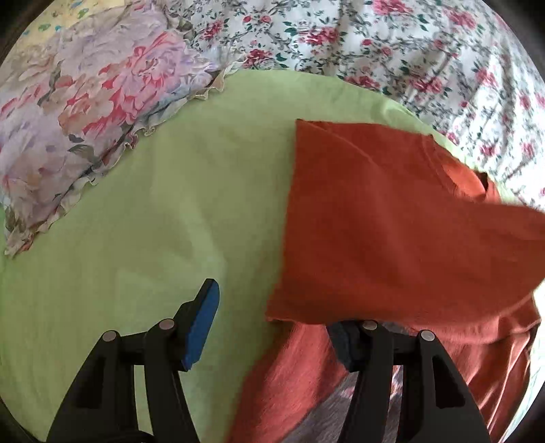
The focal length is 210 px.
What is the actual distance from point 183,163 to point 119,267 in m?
0.110

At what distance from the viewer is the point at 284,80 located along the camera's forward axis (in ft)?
0.721

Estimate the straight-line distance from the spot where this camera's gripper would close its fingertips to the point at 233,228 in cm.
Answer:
5.5

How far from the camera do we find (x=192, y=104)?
8.28 inches

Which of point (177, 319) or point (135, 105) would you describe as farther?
point (135, 105)

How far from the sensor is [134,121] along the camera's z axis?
184mm

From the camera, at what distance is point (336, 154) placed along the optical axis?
0.160 metres

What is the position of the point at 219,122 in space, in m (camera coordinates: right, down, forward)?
(-0.053, -0.113, 0.198)

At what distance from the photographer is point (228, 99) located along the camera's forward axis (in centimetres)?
21.0

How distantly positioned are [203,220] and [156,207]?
4.6cm

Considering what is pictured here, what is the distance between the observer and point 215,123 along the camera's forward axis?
0.198m

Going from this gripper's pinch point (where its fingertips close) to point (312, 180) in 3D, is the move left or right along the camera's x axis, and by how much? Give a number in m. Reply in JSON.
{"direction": "right", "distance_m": 0.033}

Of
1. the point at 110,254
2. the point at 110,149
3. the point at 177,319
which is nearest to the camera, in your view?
the point at 177,319

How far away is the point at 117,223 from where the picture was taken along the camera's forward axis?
0.501 ft

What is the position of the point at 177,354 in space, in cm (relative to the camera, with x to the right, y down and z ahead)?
(-3.3, 4.5, 6.1)

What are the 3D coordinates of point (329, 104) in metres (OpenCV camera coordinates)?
(0.072, -0.149, 0.210)

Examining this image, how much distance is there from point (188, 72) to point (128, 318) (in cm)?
29.5

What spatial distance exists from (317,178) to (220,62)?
0.222 meters

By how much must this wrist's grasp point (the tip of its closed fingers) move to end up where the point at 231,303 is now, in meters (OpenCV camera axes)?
(-0.025, 0.015, 0.004)

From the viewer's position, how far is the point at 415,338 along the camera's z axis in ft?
0.207

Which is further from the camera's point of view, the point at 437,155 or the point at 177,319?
the point at 437,155

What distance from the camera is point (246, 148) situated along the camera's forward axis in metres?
0.189

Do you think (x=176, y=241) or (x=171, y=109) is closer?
(x=176, y=241)

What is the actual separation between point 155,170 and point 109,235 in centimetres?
7.6

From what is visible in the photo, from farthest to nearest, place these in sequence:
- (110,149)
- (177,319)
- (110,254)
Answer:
(110,149) → (110,254) → (177,319)

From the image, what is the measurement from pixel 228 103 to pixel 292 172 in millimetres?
119

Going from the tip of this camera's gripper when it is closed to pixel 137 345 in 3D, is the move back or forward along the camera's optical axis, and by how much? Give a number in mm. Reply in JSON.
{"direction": "back", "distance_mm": 68}
